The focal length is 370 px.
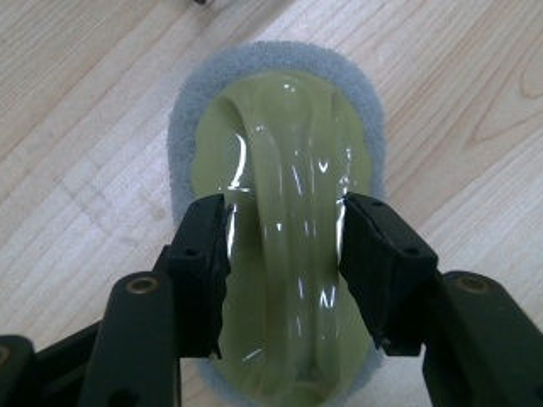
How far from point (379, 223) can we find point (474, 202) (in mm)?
97

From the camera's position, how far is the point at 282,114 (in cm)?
9.3

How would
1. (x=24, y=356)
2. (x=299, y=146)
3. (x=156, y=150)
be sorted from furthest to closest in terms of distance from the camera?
(x=156, y=150) → (x=299, y=146) → (x=24, y=356)

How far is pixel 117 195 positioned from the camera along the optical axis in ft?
0.488

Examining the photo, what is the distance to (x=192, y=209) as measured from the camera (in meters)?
0.093

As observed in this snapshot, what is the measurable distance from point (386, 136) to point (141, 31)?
11.0cm

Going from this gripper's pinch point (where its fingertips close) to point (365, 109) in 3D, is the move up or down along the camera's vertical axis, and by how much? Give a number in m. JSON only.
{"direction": "up", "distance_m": 0.046}

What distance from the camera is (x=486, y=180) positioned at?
16.1 cm

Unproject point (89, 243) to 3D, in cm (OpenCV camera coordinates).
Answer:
(-7.6, 1.7, 14.9)

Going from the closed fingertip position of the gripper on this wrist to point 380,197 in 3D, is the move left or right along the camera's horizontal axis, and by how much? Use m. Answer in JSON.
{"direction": "right", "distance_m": 0.043}

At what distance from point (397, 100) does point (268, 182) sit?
91 millimetres

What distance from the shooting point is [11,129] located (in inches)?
5.64

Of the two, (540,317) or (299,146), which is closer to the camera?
(299,146)

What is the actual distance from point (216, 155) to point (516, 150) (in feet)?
0.432

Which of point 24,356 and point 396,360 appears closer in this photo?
point 24,356

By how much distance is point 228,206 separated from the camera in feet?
0.342

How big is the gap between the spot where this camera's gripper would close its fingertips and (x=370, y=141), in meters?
0.064

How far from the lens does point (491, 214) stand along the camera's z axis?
0.162 meters

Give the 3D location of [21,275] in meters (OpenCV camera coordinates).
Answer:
(-0.105, 0.030, 0.147)

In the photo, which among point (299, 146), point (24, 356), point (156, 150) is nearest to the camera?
point (24, 356)

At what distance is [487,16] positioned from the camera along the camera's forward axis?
0.158 m

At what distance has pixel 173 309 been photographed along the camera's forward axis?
64 millimetres

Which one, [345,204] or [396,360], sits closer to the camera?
[345,204]

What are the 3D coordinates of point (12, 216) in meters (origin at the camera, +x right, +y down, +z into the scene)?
(-0.108, 0.005, 0.145)

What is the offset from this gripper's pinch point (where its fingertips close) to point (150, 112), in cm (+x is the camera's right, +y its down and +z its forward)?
(-5.2, -4.5, 3.4)

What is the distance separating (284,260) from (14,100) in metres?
0.131

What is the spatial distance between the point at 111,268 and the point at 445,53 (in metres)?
0.166
